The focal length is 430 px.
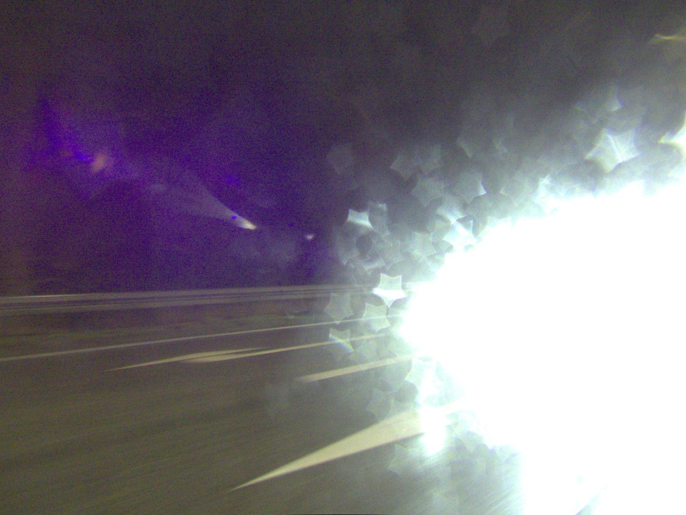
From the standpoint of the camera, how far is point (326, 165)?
57.8 ft

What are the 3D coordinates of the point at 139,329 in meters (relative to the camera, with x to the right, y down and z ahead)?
(-3.61, 1.23, 7.53)

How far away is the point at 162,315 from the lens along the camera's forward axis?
8.81 metres

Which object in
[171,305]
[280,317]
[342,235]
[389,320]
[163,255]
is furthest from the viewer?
[342,235]

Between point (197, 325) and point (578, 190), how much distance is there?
44.5m

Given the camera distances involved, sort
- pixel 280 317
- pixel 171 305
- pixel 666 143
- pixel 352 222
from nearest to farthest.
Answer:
pixel 171 305 < pixel 280 317 < pixel 352 222 < pixel 666 143

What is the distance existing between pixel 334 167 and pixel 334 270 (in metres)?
4.57

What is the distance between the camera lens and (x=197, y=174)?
17248mm

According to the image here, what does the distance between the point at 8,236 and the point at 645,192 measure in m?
52.7

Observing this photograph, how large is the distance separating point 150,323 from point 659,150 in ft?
166

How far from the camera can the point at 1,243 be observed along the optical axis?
10.6 m

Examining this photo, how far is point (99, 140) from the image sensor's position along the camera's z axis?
997 centimetres

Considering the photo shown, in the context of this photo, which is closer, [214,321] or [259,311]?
[214,321]

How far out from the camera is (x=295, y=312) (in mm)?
10749

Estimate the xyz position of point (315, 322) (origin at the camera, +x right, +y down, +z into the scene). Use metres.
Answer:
(-0.62, 1.39, 9.55)

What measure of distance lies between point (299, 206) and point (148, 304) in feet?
36.0

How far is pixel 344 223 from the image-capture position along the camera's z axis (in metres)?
18.3

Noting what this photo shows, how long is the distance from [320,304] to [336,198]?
6.56m

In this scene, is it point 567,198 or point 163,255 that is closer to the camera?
point 163,255

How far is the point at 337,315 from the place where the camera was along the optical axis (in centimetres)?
1037

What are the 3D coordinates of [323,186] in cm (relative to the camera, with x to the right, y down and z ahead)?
(-73, -253, 1579)

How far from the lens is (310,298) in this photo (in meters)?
11.7

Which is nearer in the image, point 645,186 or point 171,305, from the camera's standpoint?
point 171,305
